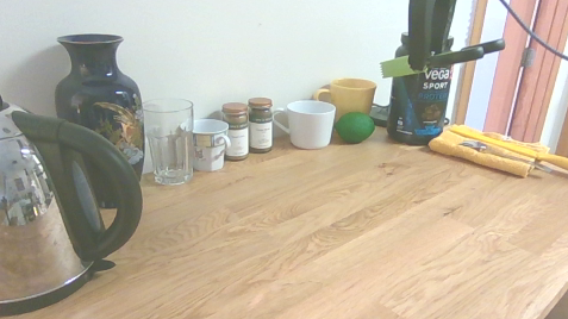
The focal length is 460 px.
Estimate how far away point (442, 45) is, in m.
0.525
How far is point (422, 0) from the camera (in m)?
0.482
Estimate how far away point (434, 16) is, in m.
0.492
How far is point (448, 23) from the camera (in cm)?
51.8
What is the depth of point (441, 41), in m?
0.519
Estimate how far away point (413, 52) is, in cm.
51.8
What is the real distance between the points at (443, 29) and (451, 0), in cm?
3.1
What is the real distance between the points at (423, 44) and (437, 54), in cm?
3.1
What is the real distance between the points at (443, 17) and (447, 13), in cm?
0.6
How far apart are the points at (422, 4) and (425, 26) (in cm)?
2.3
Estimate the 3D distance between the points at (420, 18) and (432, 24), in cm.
1.5
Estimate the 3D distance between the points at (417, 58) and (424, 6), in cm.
5.8
